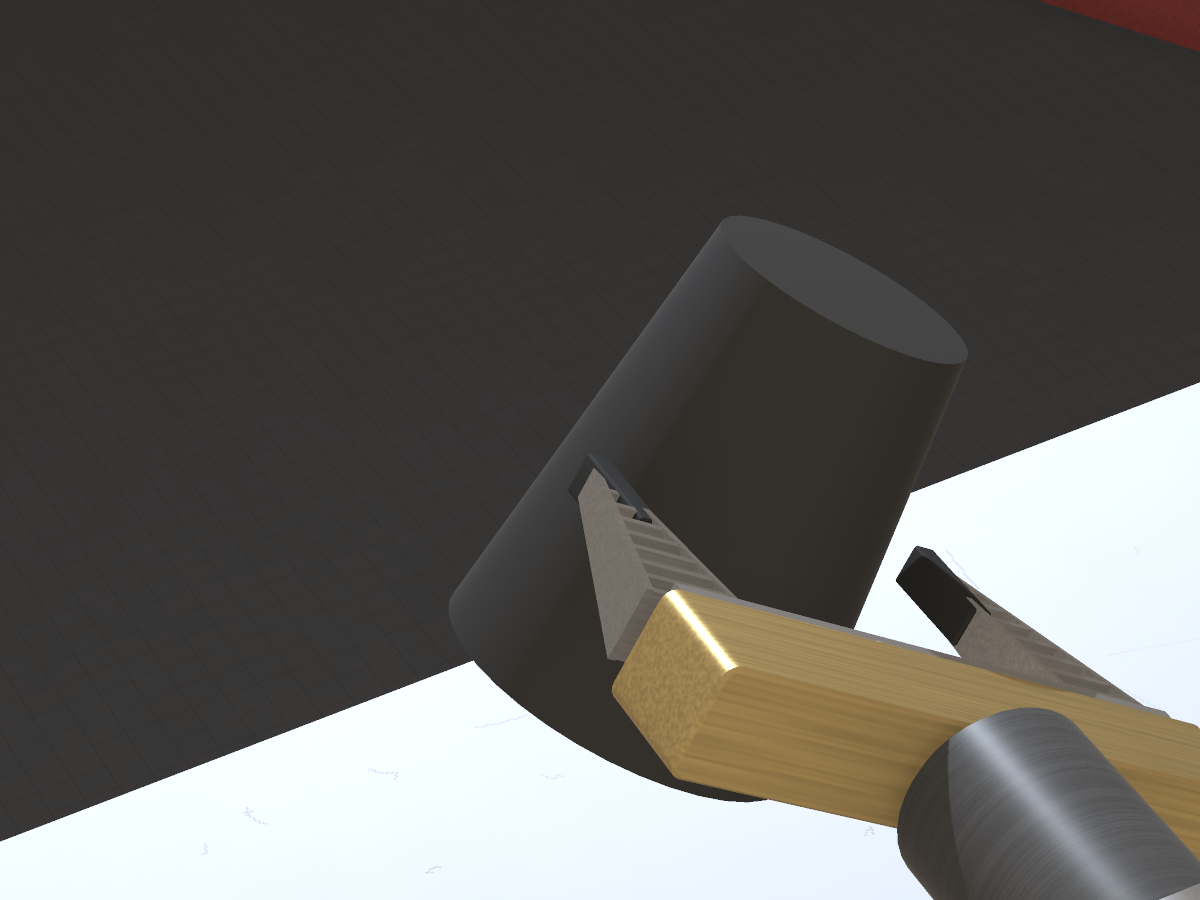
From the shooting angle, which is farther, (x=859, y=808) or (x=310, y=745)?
(x=310, y=745)

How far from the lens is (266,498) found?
2683 mm

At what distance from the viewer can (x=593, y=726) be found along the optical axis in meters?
0.793

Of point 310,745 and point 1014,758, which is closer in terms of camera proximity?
point 1014,758

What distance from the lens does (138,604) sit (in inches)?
102.27

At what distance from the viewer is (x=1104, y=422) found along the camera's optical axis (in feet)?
4.267

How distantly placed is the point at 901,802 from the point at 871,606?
50.7 cm

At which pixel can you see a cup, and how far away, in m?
(734, 458), 0.782 m

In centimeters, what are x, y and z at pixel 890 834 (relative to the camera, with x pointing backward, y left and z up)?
(-114.4, -8.7, -11.5)

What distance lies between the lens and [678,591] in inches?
27.94

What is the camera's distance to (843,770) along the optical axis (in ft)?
2.341

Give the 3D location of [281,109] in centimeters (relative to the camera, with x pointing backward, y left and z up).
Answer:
(-310.1, 25.9, 27.6)

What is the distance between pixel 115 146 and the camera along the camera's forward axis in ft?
10.081

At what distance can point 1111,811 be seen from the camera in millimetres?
694

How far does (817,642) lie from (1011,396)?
2.015m

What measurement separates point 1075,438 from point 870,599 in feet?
0.358

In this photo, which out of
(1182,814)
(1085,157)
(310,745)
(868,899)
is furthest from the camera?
(1085,157)
